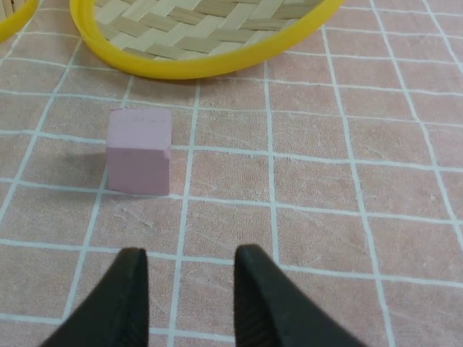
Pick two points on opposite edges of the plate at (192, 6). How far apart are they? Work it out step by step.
True span ≈ 20.2 cm
Opposite edges: (70, 8), (337, 8)
Span in the image = 337 - 70 = 267 px
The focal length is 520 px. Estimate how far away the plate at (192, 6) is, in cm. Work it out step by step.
Distance = focal length · true span / span in the image = 520 · 20.2 / 267 = 39.3 cm
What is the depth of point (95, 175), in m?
0.30
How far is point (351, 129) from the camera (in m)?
0.33
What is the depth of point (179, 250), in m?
0.26
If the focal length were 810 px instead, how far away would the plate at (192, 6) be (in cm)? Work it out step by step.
Distance = focal length · true span / span in the image = 810 · 20.2 / 267 = 61.3 cm
